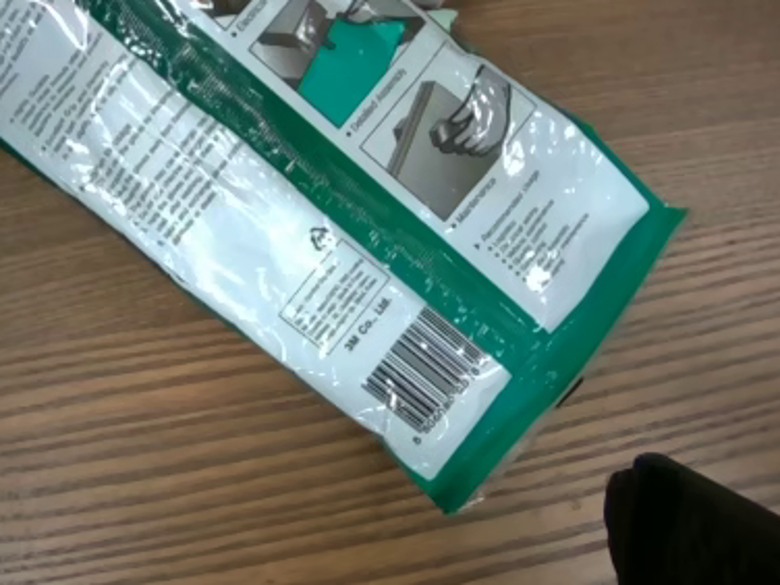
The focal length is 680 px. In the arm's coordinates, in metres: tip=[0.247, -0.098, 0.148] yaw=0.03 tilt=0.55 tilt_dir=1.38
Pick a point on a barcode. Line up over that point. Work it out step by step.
Barcode: at (430, 366)
Where the gripper would land: (245, 371)
Gap right in the image ≈ 0.061 m
Gap up in the image ≈ 0.005 m
Image right, in the arm's axes = (cos(yaw), sin(yaw)) = (cos(0.03), sin(0.03)) = (1.000, 0.030)
Image up, in the arm's axes = (-sin(yaw), cos(yaw)) = (-0.030, 1.000)
Move = gap right × image right + gap up × image up = 0.061 × (1.000, 0.030) + 0.005 × (-0.030, 1.000) = (0.061, 0.007) m
Goal = tip + move = (0.247, -0.098) + (0.061, 0.007) = (0.308, -0.091) m
Length of the move = √(0.061² + 0.007²) = 0.061 m
Lined up to begin with (within 0.02 m)? 0.061 ≥ 0.02, so no
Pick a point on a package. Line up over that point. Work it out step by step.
Package: at (407, 225)
Where the gripper would land: (245, 371)
Gap right in the image ≈ 0.051 m
Gap up in the image ≈ 0.053 m
Image right, in the arm's axes = (cos(yaw), sin(yaw)) = (cos(0.03), sin(0.03)) = (1.000, 0.030)
Image up, in the arm's axes = (-sin(yaw), cos(yaw)) = (-0.030, 1.000)
Move = gap right × image right + gap up × image up = 0.051 × (1.000, 0.030) + 0.053 × (-0.030, 1.000) = (0.049, 0.055) m
Goal = tip + move = (0.247, -0.098) + (0.049, 0.055) = (0.296, -0.043) m
Length of the move = √(0.049² + 0.055²) = 0.074 m
Lined up to begin with (within 0.02 m)? 0.074 ≥ 0.02, so no
